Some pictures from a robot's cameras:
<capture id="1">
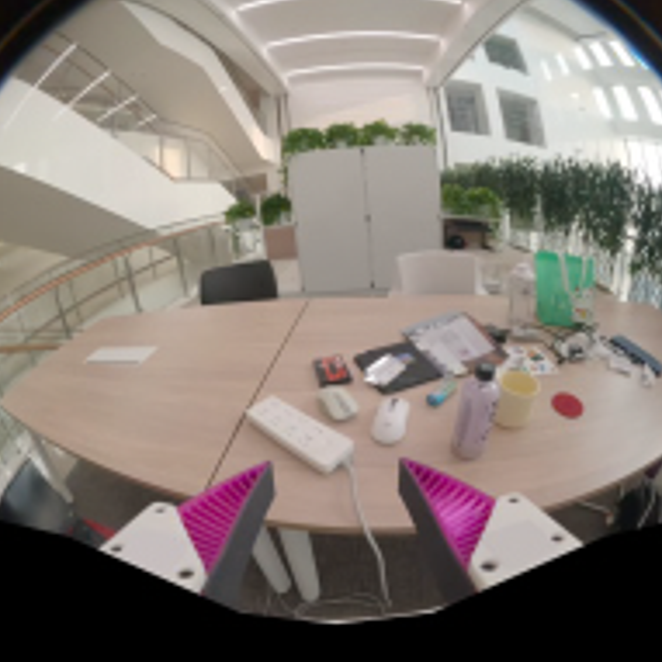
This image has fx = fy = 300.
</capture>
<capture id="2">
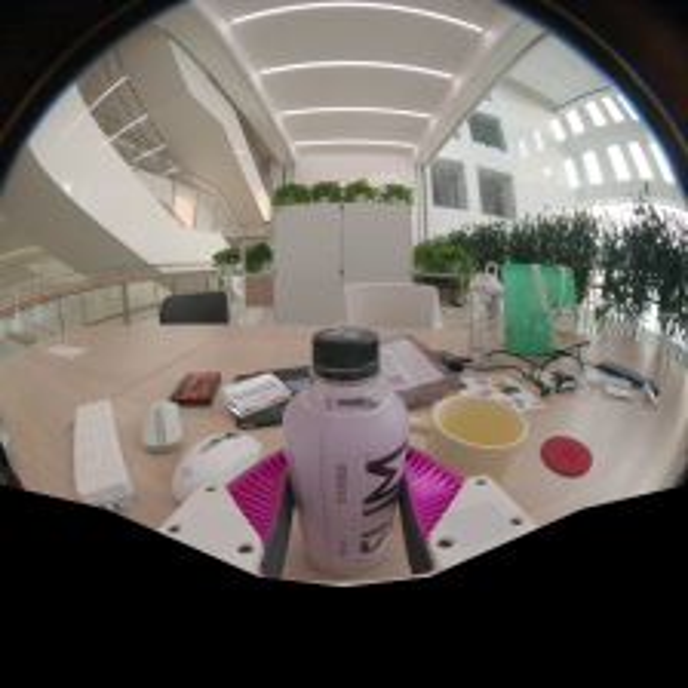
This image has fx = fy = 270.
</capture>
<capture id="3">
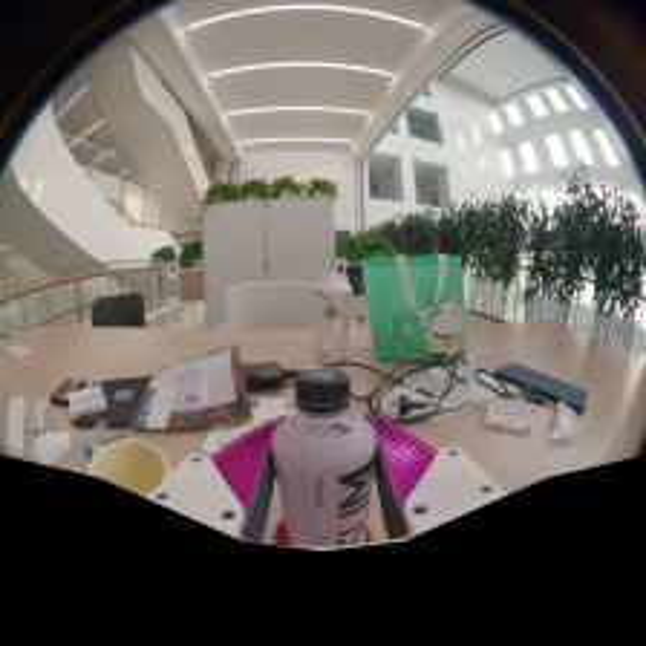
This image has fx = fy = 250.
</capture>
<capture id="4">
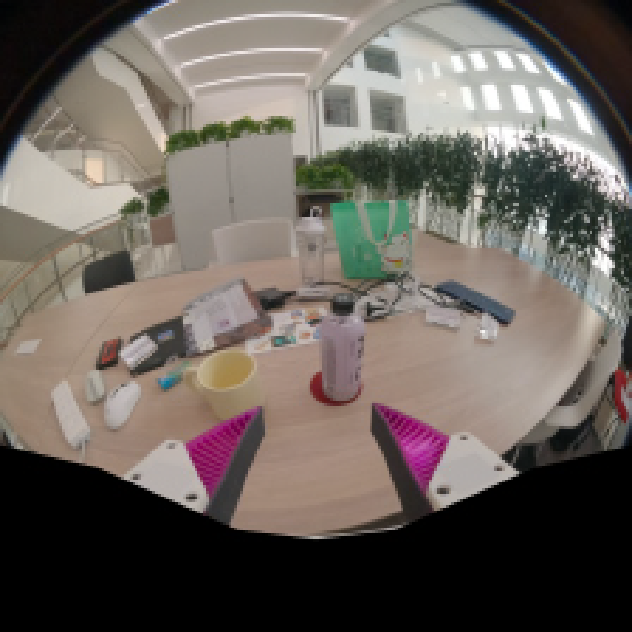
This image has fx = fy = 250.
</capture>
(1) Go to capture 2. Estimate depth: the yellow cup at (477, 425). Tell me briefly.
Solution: Looks like 9.7 inches.
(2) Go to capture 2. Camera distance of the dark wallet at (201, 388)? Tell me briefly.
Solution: Around 16.6 inches.
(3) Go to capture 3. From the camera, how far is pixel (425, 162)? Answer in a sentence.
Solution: The depth is 206.7 inches.
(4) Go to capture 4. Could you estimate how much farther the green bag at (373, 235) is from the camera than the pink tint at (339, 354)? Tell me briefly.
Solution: Looks like 17.2 inches.
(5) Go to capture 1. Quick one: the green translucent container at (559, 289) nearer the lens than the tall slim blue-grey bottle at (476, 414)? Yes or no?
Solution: No
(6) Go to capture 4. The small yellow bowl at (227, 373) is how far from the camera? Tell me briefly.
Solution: Maybe 15.5 inches.
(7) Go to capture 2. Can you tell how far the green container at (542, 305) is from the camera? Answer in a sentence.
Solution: Its depth is about 23.6 inches.
